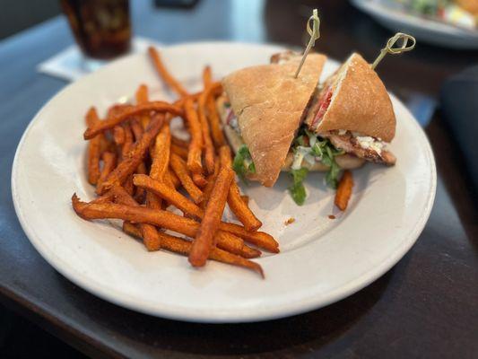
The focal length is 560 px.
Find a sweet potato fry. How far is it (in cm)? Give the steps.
Location: (160, 221)
Edges: (72, 199), (258, 251)
Size in pixels = sqrt((258 - 72)**2 + (251 - 199)**2) = 193 px
Physical size ~ 12.2 cm
Distance from the camera = focal length * physical size / size in pixels = 560 * 12.2 / 193 = 35.4 cm
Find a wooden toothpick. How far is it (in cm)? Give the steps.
Location: (313, 37)
Edges: (296, 77), (317, 10)
Size in pixels = sqrt((317 - 296)**2 + (77 - 10)**2) = 70 px
Physical size ~ 4.7 cm
Distance from the camera = focal length * physical size / size in pixels = 560 * 4.7 / 70 = 37.6 cm
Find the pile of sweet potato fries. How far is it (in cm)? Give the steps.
Location: (170, 177)
Edges: (113, 105), (262, 275)
Size in pixels = sqrt((262 - 113)**2 + (275 - 105)**2) = 226 px
Physical size ~ 15.8 cm
Distance from the camera = focal length * physical size / size in pixels = 560 * 15.8 / 226 = 39.2 cm
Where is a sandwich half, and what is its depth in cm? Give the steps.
Location: (274, 118)
Edges: (262, 65), (287, 170)
Size in pixels = sqrt((287 - 262)**2 + (170 - 65)**2) = 108 px
Physical size ~ 8.0 cm
Distance from the camera = focal length * physical size / size in pixels = 560 * 8.0 / 108 = 41.5 cm
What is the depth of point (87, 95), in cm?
46.4
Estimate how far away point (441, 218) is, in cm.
41.9
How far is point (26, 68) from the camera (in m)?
0.562
